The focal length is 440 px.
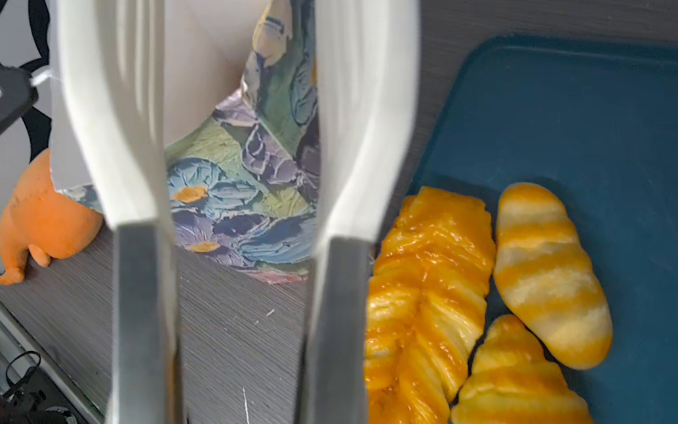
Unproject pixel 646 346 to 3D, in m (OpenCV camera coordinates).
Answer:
(0.203, 0.090, 0.351)

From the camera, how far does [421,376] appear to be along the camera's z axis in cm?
33.9

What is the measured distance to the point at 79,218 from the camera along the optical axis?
0.457m

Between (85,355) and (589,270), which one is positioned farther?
(85,355)

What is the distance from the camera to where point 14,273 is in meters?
0.519

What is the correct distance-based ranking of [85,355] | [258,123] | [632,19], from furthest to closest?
[85,355]
[632,19]
[258,123]

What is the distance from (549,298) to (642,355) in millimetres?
73

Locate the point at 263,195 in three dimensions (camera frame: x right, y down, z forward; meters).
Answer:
(-0.047, -0.008, 0.258)

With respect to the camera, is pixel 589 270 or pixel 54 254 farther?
pixel 54 254

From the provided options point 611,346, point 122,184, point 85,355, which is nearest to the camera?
point 122,184

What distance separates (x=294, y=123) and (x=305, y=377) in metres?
0.176

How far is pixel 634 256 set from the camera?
1.215ft

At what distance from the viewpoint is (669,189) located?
38.0 centimetres

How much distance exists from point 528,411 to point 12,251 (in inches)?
23.36

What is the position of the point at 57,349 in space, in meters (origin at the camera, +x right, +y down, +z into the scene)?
(-0.358, 0.162, 0.485)

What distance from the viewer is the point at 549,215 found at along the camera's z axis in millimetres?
363

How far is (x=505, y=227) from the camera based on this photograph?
1.212ft

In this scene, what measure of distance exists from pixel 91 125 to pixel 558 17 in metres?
0.462

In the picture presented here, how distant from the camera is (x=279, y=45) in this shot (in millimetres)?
200

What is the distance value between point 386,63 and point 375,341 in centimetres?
31.4

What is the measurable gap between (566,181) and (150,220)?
391 mm

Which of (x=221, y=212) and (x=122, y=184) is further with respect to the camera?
(x=221, y=212)

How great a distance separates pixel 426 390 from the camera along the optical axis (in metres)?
0.334
